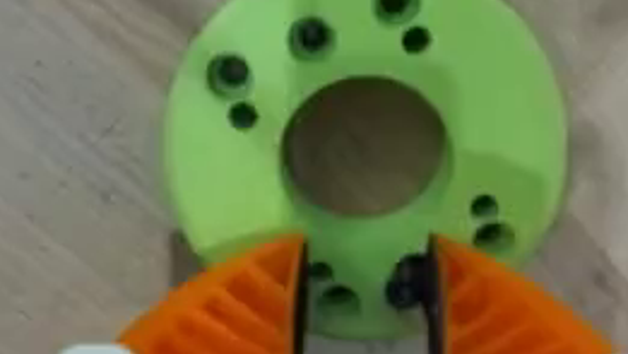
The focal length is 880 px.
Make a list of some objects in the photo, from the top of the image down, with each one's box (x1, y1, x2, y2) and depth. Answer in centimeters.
- black screw: [291, 17, 332, 55]; 18.8 cm
- black screw: [385, 253, 431, 311]; 19.6 cm

